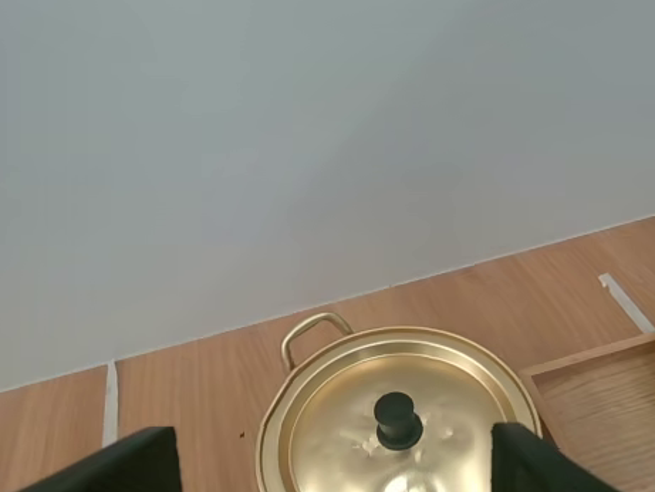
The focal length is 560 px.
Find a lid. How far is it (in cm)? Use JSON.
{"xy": [375, 440], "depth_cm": 32.8}
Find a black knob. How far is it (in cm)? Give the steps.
Location: (394, 408)
Endpoints: (390, 393), (404, 448)
Size in pixels = √((404 − 390)² + (448 − 393)²) = 57 px
Real size ≈ 3.3 cm
Depth = focal length × real size / size in pixels = 560 × 3.3 / 57 = 32.4 cm
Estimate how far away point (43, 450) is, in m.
0.437
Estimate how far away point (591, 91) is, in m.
0.441
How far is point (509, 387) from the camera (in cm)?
34.9
